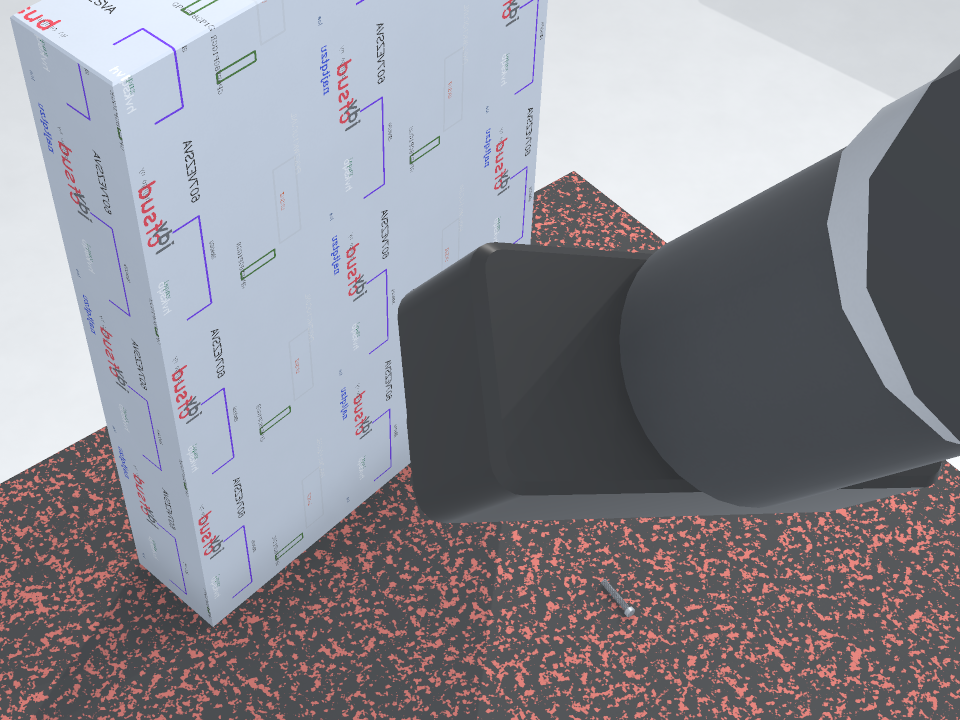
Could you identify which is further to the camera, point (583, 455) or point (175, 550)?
point (175, 550)

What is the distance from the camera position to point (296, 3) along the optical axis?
19.62 inches

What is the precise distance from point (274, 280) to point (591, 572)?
220mm

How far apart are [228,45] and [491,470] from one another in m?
0.206

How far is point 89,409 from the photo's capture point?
171.2cm

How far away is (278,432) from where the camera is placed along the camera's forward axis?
63.0cm

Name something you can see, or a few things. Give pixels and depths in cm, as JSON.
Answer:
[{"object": "box", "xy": [269, 242], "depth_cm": 55.6}]

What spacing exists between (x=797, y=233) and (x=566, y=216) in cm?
55.2

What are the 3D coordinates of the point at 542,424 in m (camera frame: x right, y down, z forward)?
(0.014, 0.015, 0.347)

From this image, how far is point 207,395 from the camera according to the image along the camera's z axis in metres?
0.577

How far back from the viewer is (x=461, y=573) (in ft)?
2.287

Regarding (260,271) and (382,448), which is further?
(382,448)

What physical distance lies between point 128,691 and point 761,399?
41.1cm

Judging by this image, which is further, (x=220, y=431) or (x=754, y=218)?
(x=220, y=431)

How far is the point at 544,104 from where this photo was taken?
2.096 metres

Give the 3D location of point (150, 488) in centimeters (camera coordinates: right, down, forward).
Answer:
(-13.5, 5.3, 62.9)

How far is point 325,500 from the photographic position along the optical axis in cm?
69.2

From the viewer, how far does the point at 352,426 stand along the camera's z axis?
2.215 ft
